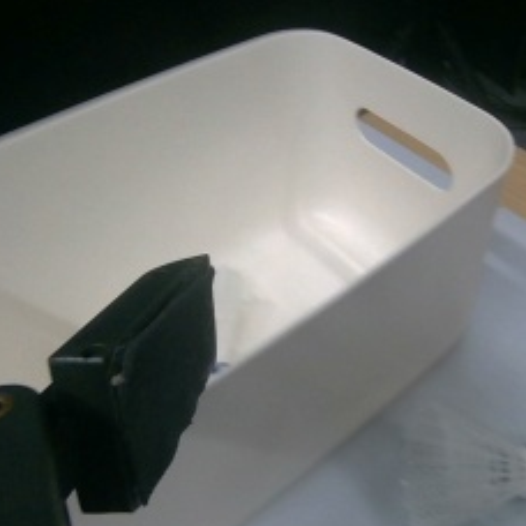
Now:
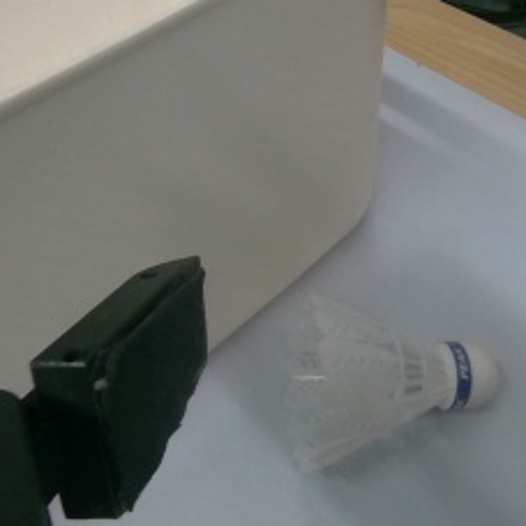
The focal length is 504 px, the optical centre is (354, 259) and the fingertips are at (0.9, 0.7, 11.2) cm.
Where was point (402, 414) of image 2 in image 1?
[493, 498]
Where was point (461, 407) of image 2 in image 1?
out of view
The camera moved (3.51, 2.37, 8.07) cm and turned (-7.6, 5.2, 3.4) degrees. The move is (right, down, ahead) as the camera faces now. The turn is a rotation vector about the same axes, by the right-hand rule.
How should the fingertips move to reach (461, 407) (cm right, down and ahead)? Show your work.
In image 1: out of view, so can't triangulate
Depth by eye: about 19.4 cm
Right of the camera = (x - centre x) * depth / focal length = (461 - 354) * 19.4 / 504 = 4.1 cm
Down from the camera = (y - centre y) * depth / focal length = (407 - 259) * 19.4 / 504 = 5.7 cm
From the fingertips = (right, down, depth) - fingertips = (4.1, 5.7, 19.4) - (0.9, 0.7, 11.2) = (3.2, 5.0, 8.2) cm
Between the fingers? no
